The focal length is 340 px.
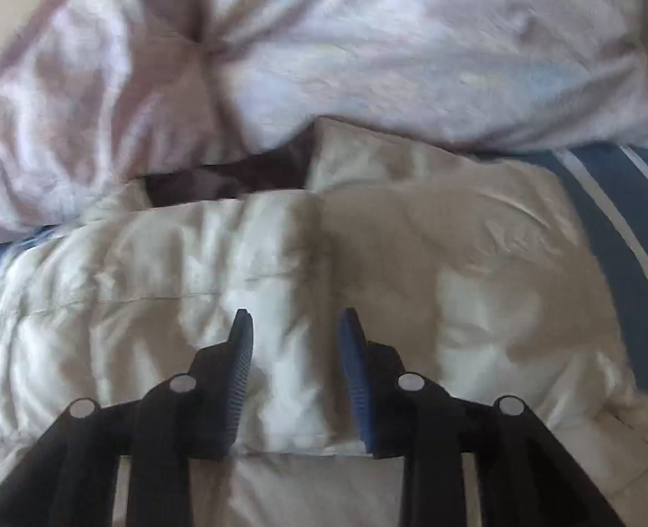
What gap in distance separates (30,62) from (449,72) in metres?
0.49

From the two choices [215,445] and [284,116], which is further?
[284,116]

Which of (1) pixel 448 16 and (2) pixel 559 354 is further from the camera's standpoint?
(1) pixel 448 16

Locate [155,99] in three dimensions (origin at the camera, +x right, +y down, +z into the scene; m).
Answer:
(-0.171, -0.166, 0.287)

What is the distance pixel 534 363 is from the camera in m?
0.14

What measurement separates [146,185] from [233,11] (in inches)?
7.88

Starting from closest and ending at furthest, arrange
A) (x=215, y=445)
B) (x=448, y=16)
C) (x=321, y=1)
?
(x=215, y=445) < (x=448, y=16) < (x=321, y=1)

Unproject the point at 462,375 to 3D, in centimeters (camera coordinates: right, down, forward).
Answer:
(6.8, 5.5, 15.1)

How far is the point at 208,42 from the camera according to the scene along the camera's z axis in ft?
0.96

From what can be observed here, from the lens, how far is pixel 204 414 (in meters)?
0.07

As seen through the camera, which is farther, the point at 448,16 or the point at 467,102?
the point at 467,102

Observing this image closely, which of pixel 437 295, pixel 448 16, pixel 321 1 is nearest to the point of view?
pixel 437 295

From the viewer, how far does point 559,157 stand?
30.2 centimetres

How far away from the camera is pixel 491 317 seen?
0.526 feet

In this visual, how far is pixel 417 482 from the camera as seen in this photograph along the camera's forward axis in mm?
52

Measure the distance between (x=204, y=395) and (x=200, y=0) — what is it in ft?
1.22

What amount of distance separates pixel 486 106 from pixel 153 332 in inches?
12.49

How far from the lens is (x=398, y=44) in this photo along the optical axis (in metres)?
0.25

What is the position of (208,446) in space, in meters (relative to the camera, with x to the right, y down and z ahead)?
(-0.024, 0.041, 0.064)

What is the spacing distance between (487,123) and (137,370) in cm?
33.4

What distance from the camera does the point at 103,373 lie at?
0.16 meters

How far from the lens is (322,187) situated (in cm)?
28.3

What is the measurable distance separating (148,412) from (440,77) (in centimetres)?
30.4
